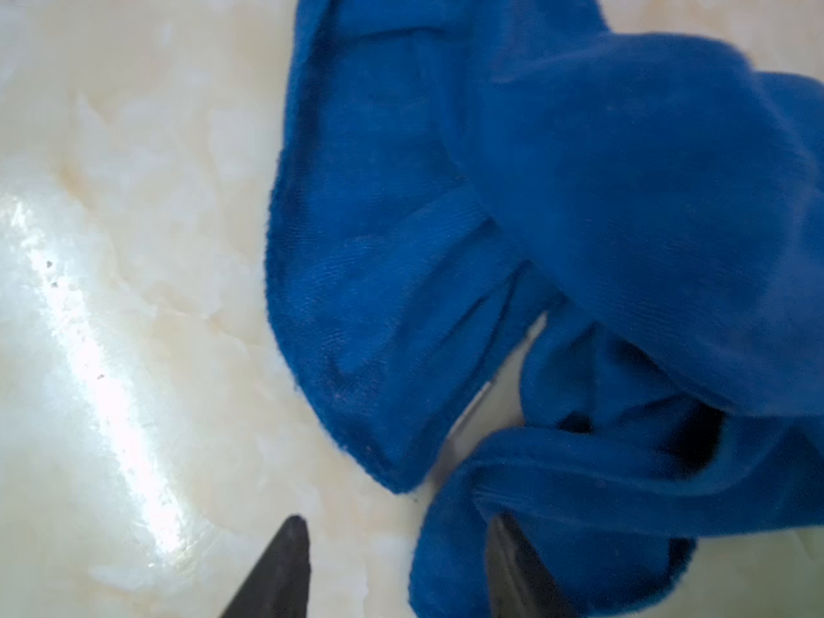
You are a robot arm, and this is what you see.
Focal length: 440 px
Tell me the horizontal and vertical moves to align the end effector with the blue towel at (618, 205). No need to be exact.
6 centimetres right and 6 centimetres up
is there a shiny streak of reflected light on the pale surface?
Yes, there's a bright streak on the left side.
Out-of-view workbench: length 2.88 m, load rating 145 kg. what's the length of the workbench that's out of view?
2.88 m
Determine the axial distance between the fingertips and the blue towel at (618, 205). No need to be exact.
5 centimetres
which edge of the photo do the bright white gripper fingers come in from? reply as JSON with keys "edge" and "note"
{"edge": "bottom", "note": "the gripper fingers are dark, not bright white"}
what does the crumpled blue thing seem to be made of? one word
Fabric
